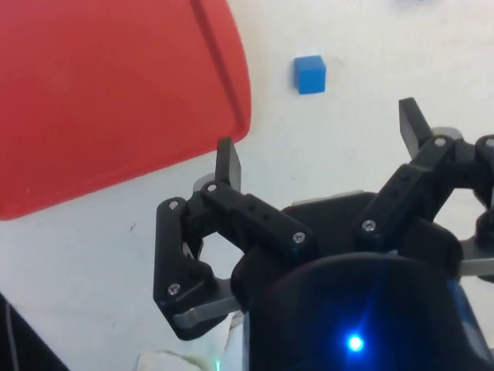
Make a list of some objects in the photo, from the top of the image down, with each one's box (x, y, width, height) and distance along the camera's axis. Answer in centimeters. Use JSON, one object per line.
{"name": "red tray", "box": [0, 0, 251, 219], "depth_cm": 51.7}
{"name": "blue cube", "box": [294, 56, 33, 38], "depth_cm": 49.1}

